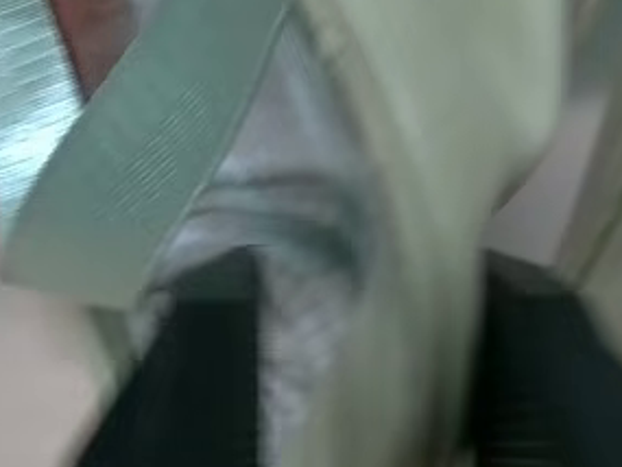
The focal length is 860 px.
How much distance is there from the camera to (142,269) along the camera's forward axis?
0.133 meters

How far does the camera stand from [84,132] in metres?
0.117

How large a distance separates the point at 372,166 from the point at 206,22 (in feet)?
0.108

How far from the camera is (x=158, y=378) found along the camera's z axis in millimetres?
70

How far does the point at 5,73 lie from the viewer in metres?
0.182

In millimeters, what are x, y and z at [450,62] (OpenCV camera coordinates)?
(13, -15, 77)

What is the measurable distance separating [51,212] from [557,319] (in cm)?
8.0

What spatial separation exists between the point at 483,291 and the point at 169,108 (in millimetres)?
49

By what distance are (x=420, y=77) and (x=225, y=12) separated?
0.094ft

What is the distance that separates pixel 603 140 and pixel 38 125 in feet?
0.400

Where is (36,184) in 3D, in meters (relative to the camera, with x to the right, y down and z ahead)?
(-0.040, -0.007, 0.126)

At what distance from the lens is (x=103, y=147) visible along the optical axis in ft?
0.386

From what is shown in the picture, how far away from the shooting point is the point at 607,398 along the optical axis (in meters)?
0.069

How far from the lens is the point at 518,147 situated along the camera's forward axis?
3.15 inches

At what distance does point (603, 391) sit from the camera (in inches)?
2.73

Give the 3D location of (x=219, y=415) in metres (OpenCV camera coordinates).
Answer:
(-0.007, 0.014, 0.068)

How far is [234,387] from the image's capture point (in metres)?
0.068
